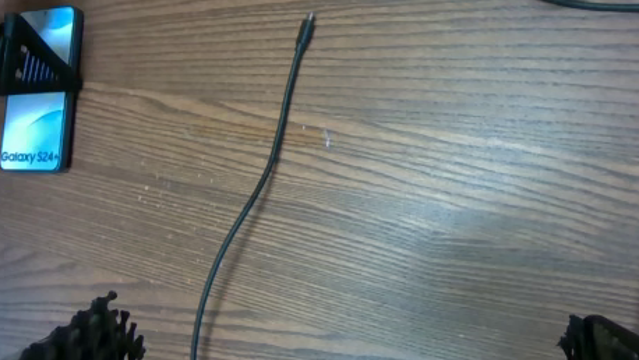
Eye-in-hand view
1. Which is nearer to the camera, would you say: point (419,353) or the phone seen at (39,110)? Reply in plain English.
Measured from the camera, the closer of point (419,353) and the phone seen at (39,110) is point (419,353).
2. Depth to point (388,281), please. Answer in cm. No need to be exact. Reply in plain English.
The camera is separated from point (388,281) by 34 cm.
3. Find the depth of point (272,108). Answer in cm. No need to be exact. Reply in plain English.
In this image, the depth of point (272,108) is roughly 38 cm.
